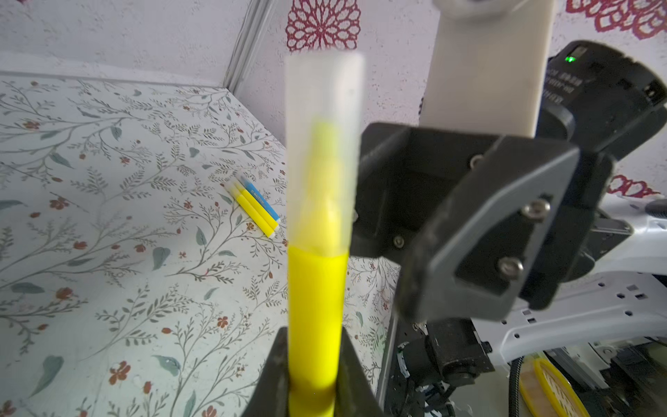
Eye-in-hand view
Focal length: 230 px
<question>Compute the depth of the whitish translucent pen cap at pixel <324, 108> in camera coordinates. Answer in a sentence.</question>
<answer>In camera coordinates, the whitish translucent pen cap at pixel <324, 108> has a depth of 46 millimeters.</answer>
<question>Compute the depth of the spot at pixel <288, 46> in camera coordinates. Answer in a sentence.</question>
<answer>In camera coordinates, the spot at pixel <288, 46> has a depth of 655 millimeters.</answer>
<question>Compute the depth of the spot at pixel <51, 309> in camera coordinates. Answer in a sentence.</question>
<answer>In camera coordinates, the spot at pixel <51, 309> has a depth of 217 millimeters.</answer>
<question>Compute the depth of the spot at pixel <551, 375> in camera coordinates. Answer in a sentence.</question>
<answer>In camera coordinates, the spot at pixel <551, 375> has a depth of 627 millimeters.</answer>
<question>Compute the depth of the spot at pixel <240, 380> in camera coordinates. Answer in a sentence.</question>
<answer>In camera coordinates, the spot at pixel <240, 380> has a depth of 265 millimeters.</answer>
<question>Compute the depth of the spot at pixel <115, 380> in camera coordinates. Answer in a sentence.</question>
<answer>In camera coordinates, the spot at pixel <115, 380> has a depth of 212 millimeters.</answer>
